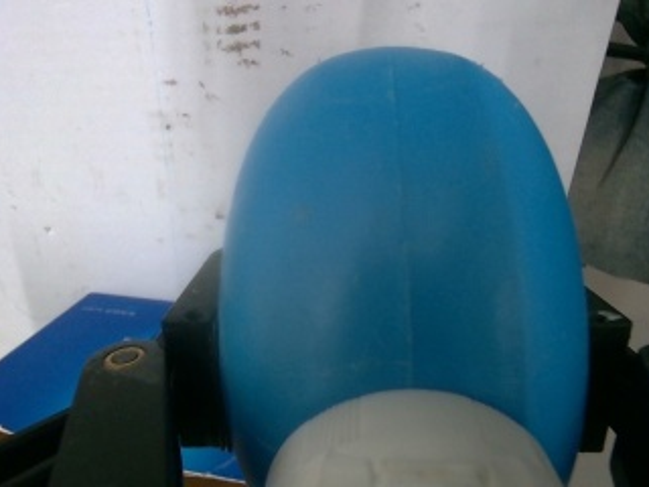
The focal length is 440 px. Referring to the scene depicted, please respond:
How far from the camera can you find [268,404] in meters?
0.067

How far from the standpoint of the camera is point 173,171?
34.1cm

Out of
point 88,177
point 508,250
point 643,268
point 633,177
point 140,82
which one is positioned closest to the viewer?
point 508,250

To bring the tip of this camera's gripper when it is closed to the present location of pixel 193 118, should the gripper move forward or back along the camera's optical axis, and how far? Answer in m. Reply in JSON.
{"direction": "forward", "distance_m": 0.209}

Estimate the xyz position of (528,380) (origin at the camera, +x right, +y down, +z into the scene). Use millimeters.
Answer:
(29, 20, 63)

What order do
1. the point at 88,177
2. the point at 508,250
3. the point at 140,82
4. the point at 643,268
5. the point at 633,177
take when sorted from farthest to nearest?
the point at 643,268 → the point at 633,177 → the point at 88,177 → the point at 140,82 → the point at 508,250

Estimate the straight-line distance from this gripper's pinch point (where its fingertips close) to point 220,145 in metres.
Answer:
0.246

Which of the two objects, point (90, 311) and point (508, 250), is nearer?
point (508, 250)

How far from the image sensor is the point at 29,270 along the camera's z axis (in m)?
0.397

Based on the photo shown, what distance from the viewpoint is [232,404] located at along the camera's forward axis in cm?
7.3

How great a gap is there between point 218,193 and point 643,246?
1.303ft

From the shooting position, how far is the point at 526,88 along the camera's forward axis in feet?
0.944

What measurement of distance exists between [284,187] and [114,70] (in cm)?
30.6

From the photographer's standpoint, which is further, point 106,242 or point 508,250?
point 106,242

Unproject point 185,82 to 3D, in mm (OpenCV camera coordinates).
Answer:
(-98, -114, 313)

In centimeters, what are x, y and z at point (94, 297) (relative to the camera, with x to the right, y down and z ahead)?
(-20.3, 4.7, 38.9)

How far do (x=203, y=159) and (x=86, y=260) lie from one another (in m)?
0.149

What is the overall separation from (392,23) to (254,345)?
272mm

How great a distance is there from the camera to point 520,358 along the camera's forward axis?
6.3cm

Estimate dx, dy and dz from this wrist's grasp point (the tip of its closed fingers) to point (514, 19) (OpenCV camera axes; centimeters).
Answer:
(10.8, -14.9, 16.0)

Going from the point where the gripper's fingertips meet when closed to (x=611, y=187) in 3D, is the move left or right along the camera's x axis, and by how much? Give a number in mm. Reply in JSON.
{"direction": "right", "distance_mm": 255}

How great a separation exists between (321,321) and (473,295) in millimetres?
23

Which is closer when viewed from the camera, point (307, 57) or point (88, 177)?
point (307, 57)

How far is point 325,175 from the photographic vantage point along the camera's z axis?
0.070 meters

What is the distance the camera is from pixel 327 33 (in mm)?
289

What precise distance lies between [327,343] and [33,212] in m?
0.394

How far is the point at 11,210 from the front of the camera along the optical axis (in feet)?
1.225
